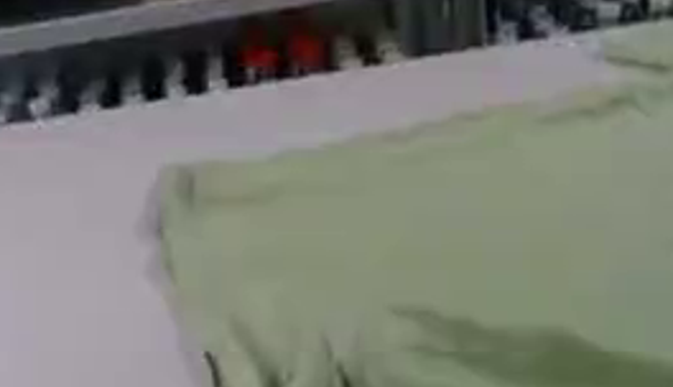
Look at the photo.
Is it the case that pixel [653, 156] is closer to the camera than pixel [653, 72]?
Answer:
yes
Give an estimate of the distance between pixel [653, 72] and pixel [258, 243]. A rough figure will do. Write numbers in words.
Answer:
thirty-one centimetres
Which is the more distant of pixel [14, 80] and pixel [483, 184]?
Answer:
pixel [14, 80]
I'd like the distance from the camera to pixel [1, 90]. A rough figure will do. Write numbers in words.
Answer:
one hundred forty-nine centimetres
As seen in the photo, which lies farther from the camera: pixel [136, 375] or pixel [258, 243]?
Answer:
pixel [258, 243]
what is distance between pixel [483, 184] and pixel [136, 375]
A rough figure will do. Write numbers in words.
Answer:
twenty-one centimetres
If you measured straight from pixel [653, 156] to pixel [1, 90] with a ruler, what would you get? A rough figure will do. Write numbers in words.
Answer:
one hundred twenty-nine centimetres
